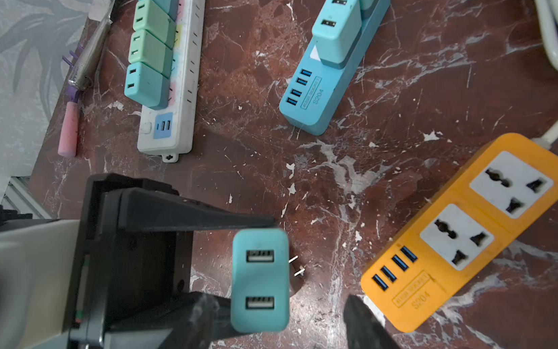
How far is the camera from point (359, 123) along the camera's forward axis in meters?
0.242

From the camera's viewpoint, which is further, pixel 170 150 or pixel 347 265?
pixel 170 150

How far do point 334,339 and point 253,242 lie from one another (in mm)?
183

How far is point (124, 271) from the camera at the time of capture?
117 mm

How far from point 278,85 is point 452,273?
246 millimetres

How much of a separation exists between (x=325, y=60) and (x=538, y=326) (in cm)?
26.1

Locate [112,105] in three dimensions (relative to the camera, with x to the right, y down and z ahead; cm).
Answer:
(-30.9, -12.0, 42.0)

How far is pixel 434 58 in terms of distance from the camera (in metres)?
0.224

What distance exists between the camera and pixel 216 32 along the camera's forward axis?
0.343 metres

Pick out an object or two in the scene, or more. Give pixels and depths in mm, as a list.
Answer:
- blue power strip [314,107]: 232 mm
- orange power strip [412,300]: 178 mm
- teal plug [259,286]: 98 mm
- white power strip [188,76]: 320 mm
- red marble tabletop [415,76]: 228 mm

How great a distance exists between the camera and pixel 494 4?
0.211 meters

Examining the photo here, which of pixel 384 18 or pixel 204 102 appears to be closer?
pixel 384 18

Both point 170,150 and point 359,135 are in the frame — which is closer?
point 359,135

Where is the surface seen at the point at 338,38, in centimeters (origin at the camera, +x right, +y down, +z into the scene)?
(4.9, -10.4, 18.8)

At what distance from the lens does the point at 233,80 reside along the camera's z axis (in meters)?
0.317

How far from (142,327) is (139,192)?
2.43 inches

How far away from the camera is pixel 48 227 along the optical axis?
0.363ft

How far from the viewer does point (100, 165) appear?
409mm
